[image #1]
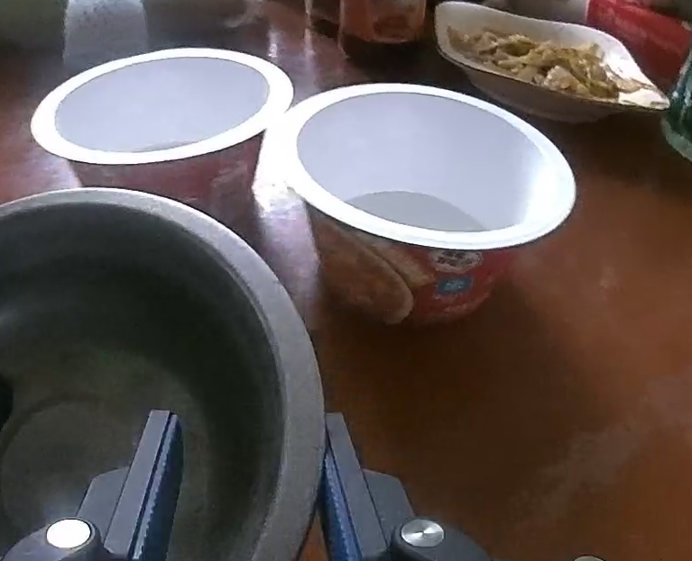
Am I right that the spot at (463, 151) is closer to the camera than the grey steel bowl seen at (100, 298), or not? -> No
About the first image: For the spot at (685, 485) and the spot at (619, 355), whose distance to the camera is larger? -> I think the spot at (619, 355).
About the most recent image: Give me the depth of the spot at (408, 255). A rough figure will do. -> It's roughly 7 inches from the lens.
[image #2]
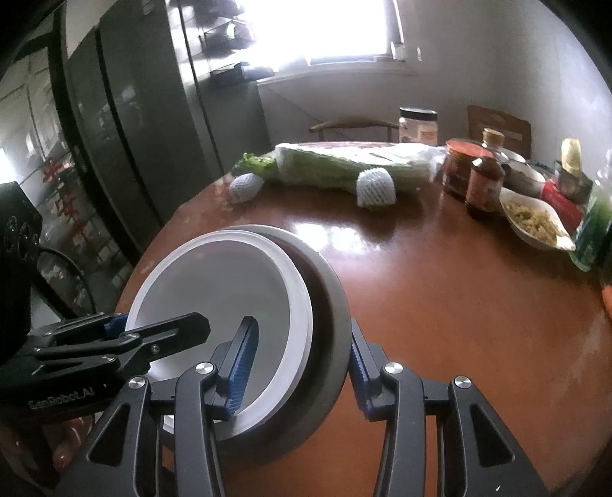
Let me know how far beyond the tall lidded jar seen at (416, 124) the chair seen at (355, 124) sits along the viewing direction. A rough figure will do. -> Approximately 27 inches.
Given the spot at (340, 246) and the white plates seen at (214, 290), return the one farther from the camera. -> Probably the spot at (340, 246).
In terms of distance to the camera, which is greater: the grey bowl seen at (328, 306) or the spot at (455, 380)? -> The more distant is the grey bowl seen at (328, 306).
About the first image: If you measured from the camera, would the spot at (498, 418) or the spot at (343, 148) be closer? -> The closer one is the spot at (498, 418).
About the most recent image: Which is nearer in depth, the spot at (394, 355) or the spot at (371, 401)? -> The spot at (371, 401), I think.
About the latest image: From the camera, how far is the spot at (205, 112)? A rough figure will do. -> It's about 30 inches away.
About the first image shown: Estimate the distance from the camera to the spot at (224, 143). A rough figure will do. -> Roughly 7 inches from the viewpoint.
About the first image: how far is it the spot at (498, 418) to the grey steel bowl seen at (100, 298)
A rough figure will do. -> They're about 5 inches apart.
